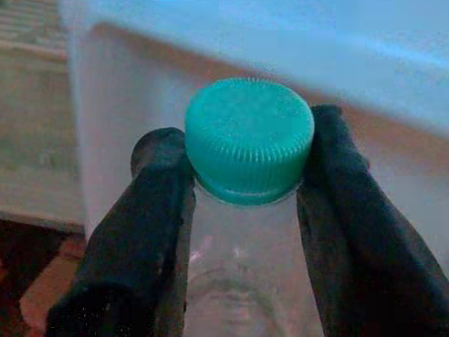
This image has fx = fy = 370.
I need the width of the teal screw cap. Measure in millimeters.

In reality, the teal screw cap is 28 millimetres wide.

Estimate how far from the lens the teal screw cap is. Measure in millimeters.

Relative to the camera, the teal screw cap sits at a depth of 77 millimetres.

